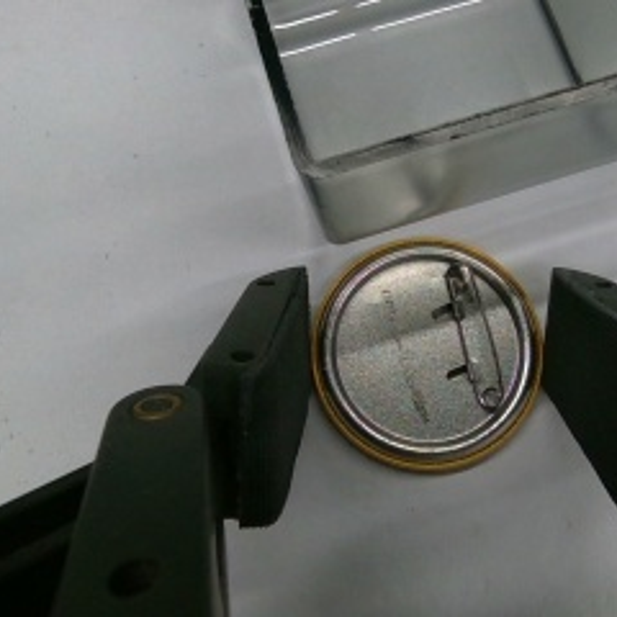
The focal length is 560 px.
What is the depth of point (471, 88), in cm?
12.0
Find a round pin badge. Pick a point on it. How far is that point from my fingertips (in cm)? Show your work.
Where the fingertips would meet: at (440, 318), depth ≈ 11.2 cm
Round pin badge: at (425, 348), depth ≈ 10.9 cm
Forward = object depth - fingertip depth = 10.9 - 11.2 = -0.3 cm
Right of the fingertips ≈ -0.3 cm
Down from the fingertips ≈ 0.6 cm
Straight-line distance = √(forward² + right² + down²) = √((-0.3)² + (-0.3)² + 0.6²) = 0.7 cm
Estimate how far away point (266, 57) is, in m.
0.07
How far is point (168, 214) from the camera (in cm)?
11.5
